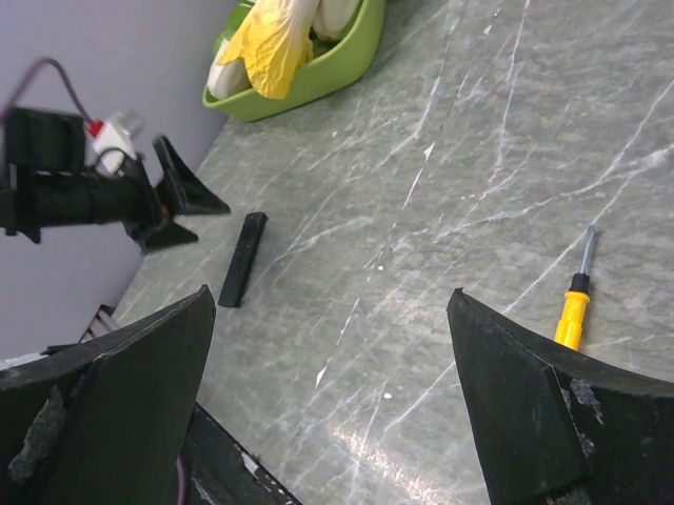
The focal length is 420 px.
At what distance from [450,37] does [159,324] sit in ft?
1.992

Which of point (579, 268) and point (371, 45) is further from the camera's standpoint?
point (371, 45)

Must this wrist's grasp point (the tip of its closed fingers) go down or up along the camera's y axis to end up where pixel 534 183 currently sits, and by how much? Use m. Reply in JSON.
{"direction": "up", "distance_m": 0.086}

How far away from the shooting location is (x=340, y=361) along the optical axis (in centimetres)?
45.6

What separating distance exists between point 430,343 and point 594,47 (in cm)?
36.9

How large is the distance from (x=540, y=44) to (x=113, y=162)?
527 mm

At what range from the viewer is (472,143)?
484mm

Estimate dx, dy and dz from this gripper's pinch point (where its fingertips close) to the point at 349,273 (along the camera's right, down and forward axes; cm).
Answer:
(1.1, 0.9, 35.3)

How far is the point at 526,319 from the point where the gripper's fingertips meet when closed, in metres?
0.280

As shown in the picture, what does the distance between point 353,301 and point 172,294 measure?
1.201ft

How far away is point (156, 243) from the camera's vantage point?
0.548 meters

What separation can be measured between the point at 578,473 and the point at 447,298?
0.358 meters

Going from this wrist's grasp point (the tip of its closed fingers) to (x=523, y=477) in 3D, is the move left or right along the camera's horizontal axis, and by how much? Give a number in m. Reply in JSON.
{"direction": "right", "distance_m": 0.043}

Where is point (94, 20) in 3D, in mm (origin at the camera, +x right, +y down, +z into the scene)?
(-417, -382, 682)

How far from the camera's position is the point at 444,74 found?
0.558m

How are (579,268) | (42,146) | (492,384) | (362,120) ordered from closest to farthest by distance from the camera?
(492,384) < (579,268) < (42,146) < (362,120)

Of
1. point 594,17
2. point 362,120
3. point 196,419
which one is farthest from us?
point 362,120

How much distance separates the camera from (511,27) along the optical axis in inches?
20.83

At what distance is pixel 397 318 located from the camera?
440 millimetres

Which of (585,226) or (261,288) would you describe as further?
(261,288)

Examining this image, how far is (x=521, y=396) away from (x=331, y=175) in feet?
1.747

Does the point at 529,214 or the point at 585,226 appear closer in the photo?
the point at 585,226

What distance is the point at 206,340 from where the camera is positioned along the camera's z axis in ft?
0.466

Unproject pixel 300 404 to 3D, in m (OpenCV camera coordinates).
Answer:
(-0.049, 0.172, 0.460)

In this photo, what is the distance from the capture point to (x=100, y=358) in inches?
3.36

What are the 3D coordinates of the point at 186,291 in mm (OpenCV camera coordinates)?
(-256, 68, 671)

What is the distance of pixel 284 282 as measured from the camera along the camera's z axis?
0.556 m
